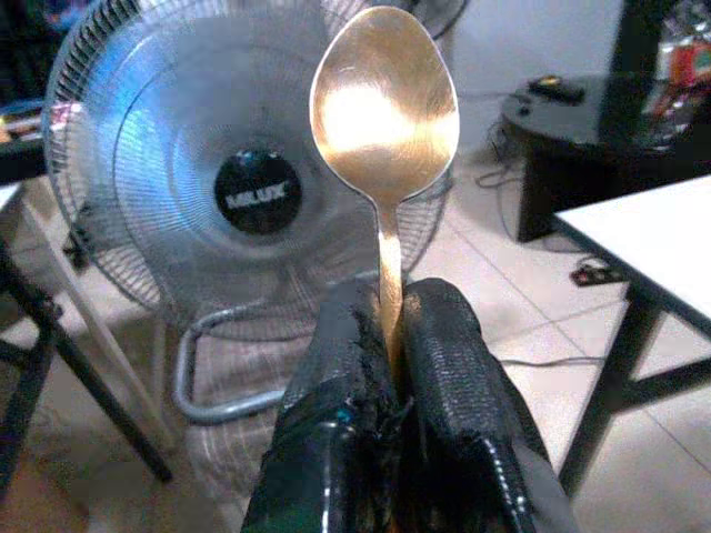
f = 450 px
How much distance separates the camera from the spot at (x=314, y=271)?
around 53.1 cm
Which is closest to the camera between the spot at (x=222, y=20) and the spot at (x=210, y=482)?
the spot at (x=222, y=20)
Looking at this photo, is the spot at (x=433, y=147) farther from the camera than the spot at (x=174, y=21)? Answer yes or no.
no
